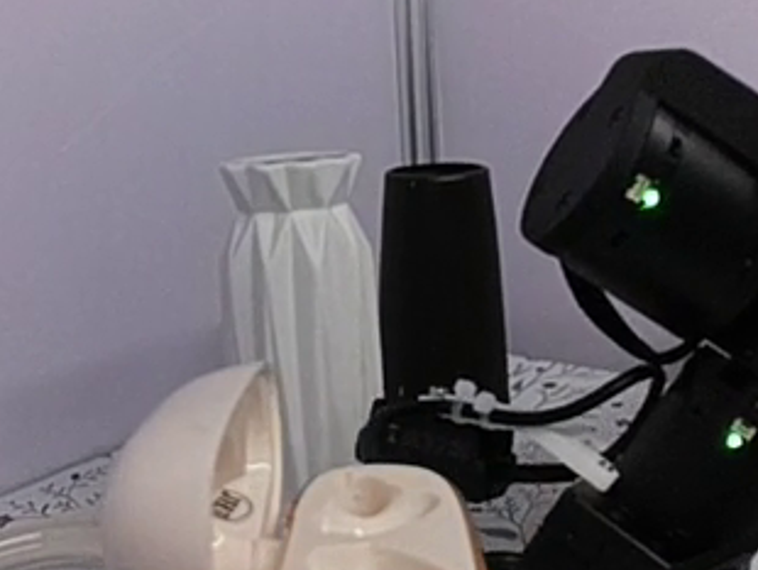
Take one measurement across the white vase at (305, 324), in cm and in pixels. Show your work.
Physical size: about 7.6 cm
Endpoints: (227, 329), (378, 321)
Apparent size = sqrt((378 - 227)^2 + (329 - 321)^2) = 151 px
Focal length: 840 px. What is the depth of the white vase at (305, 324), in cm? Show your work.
Distance = focal length * physical size / apparent size = 840 * 7.6 / 151 = 42.3 cm
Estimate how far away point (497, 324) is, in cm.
57.0
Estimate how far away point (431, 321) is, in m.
0.55
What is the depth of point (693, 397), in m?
0.24
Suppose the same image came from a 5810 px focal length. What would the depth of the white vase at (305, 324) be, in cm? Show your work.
Distance = focal length * physical size / apparent size = 5810 * 7.6 / 151 = 292.4 cm
